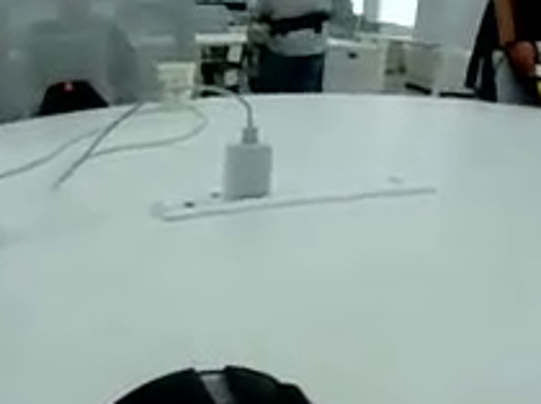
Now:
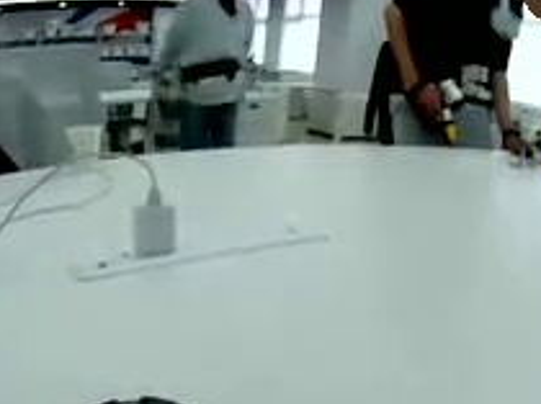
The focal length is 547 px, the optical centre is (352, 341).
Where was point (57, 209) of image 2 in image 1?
[145, 146]
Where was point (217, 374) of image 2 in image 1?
[309, 332]
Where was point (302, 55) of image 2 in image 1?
[402, 8]
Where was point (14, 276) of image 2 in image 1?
[93, 212]
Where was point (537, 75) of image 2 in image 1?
out of view
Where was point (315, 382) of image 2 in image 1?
[416, 349]
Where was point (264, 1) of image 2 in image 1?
out of view
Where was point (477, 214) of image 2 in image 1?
out of view
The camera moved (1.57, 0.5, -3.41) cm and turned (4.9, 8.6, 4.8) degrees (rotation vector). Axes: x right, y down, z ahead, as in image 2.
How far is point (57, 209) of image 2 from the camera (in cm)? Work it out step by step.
In image 1: (145, 146)
Lens distortion: too large to triangulate
Depth by eye ≈ 67.5 cm
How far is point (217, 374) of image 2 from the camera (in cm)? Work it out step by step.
In image 1: (309, 332)
Lens distortion: small
Corrected for the turn = (309, 332) rotated by (-4.9, -8.6, -4.8) degrees = (226, 386)
Disparity in y = 386 − 374 = 12 px
Pixels from centre = 386 − 341 = 45 px
Depth = (focal length × move down − pixels from centre × move ahead) / disparity = (547 × 0.5 − 45 × (-3.41)) / 12 = (273.5 − (-153.45)) / 12 = 426.95 / 12 = 35.6 cm
